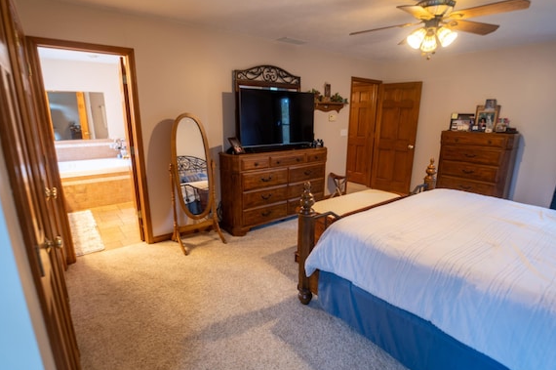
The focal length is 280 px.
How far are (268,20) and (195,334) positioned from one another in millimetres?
2983

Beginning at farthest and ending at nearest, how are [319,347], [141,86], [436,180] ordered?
[436,180] > [141,86] > [319,347]

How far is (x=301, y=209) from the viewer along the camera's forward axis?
6.91 ft

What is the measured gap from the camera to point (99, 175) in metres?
4.57

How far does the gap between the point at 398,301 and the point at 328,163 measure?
135 inches

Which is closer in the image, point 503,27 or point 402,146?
point 503,27

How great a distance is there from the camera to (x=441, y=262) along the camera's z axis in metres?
1.47

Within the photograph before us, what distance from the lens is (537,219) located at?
6.76 ft

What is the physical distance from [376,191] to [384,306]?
1.75 m

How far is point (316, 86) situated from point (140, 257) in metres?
3.36

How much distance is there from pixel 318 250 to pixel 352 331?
2.09ft

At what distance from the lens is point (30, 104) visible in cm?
179

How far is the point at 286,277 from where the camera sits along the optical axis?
267 centimetres

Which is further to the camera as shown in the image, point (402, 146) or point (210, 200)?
point (402, 146)

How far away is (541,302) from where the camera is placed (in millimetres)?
1179

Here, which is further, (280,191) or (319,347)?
(280,191)

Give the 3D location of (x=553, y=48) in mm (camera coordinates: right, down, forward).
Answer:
(3562, -1765, 3610)

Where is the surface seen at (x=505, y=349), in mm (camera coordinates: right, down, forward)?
(979, 708, 1212)

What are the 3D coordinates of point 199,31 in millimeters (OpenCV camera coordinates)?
(-895, -1751, 3209)

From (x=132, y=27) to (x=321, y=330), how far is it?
3259 millimetres

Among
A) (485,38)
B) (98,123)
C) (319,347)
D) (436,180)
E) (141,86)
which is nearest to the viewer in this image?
(319,347)

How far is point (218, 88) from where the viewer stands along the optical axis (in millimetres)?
3463

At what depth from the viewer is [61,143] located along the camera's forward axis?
17.7ft
